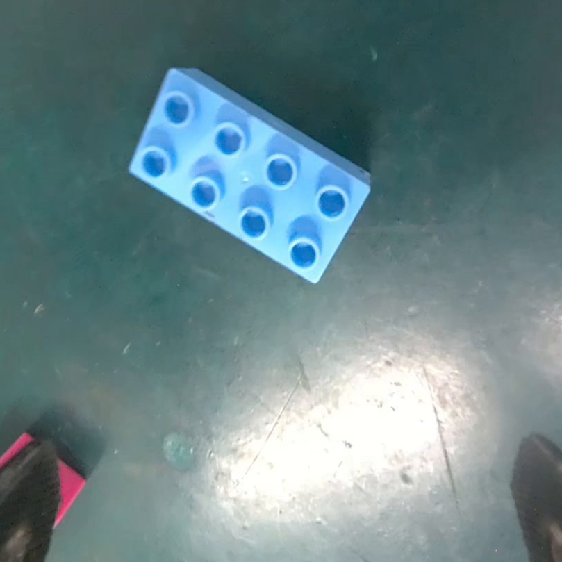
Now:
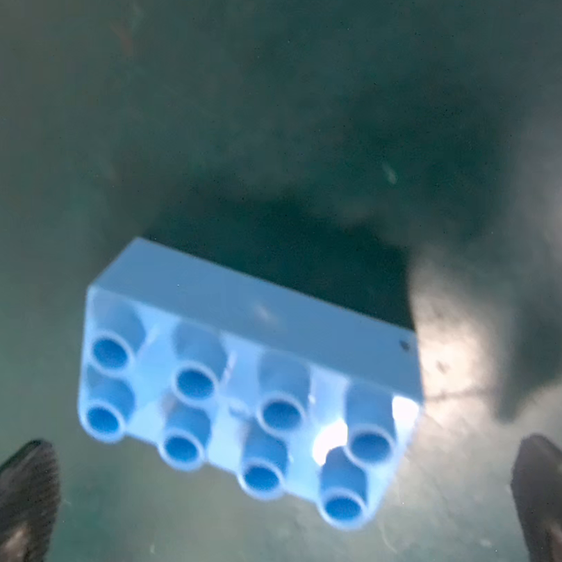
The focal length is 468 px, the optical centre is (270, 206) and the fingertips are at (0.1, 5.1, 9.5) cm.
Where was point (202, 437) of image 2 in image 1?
[220, 189]
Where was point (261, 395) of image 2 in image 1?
[268, 158]
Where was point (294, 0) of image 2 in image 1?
out of view
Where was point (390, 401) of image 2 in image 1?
[349, 179]
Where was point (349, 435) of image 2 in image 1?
[319, 197]
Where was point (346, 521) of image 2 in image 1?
[305, 266]
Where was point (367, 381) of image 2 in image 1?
[335, 166]
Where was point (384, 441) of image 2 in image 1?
[341, 200]
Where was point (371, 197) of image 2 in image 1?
[357, 68]
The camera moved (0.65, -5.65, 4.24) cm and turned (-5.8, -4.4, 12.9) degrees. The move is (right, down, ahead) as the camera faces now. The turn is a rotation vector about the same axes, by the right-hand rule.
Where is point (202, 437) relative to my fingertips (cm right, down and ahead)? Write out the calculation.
Same point in image 1: (220, 189)
Lens distortion: small
Corrected for the turn = (220, 189) rotated by (5.8, 4.4, -12.9) degrees = (248, 149)
Shift in y = 149 - 437 = -288 px
Pixels from centre = 149 - 206 = -57 px
Depth = (focal length * move down - pixels from centre * move ahead) / shift = (468 * (-5.65) - (-57) * 4.24) / (-288) = (-2644.2 - (-241.68)) / (-288) = -2402.52 / (-288) = 8.3 cm
Right of the camera ≈ -1.2 cm
Down from the camera ≈ 3.8 cm
Offset = (right, down, depth) - fingertips = (-1.2, 3.8, 8.3) - (0.1, 5.1, 9.5) = (-1.3, -1.3, -1.2) cm
Is that point where the fingertips would close? maybe
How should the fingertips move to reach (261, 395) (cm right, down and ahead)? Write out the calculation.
Same point in image 1: (268, 158)
Lens distortion: small
Corrected for the turn = (268, 158) rotated by (5.8, 4.4, -12.9) degrees = (288, 107)
Shift in y = 107 - 395 = -288 px
Pixels from centre = 107 - 206 = -99 px
Depth = (focal length * move down - pixels from centre * move ahead) / shift = (468 * (-5.65) - (-99) * 4.24) / (-288) = (-2644.2 - (-419.76)) / (-288) = -2224.44 / (-288) = 7.7 cm
Right of the camera ≈ -0.2 cm
Down from the camera ≈ 2.9 cm
Offset = (right, down, depth) - fingertips = (-0.2, 2.9, 7.7) - (0.1, 5.1, 9.5) = (-0.3, -2.2, -1.8) cm
Is that point where the fingertips would close? no
